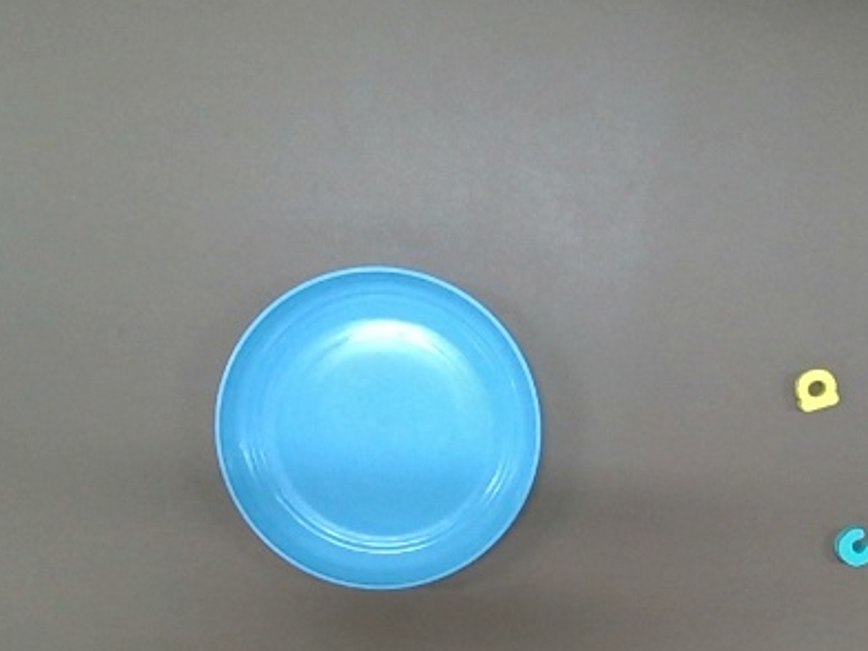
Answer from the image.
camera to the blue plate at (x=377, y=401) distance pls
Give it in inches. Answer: ~21.1 in
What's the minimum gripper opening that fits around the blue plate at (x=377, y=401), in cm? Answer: ~19.5 cm
